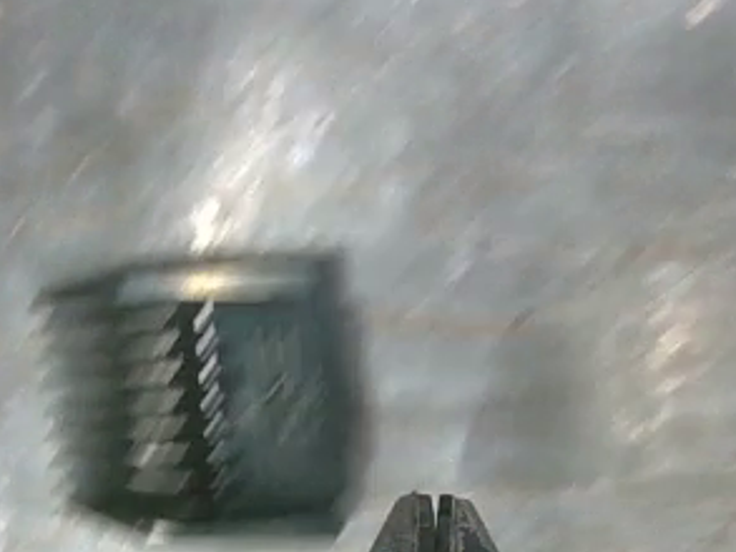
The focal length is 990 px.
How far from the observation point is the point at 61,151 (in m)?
0.175

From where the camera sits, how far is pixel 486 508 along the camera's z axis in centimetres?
17.2

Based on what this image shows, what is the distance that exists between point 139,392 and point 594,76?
0.095 m

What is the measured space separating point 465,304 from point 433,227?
0.047 feet

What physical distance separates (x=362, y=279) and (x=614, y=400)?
0.158 ft

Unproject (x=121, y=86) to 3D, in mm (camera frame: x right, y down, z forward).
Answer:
(-41, -31, 173)

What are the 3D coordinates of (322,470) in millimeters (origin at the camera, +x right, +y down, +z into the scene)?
(-7, 33, 164)

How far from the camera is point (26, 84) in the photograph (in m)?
0.175

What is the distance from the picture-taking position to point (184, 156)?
172 mm

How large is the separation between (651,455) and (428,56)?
7.8cm

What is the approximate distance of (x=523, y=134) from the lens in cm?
16.5

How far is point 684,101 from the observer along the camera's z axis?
0.527ft

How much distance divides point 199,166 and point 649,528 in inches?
3.97

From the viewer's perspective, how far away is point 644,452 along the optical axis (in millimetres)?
168

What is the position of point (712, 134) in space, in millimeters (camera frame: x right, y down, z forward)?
(57, -23, 161)

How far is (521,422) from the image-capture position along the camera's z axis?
170 mm

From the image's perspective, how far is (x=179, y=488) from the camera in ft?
0.567

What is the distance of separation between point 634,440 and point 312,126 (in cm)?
7.7
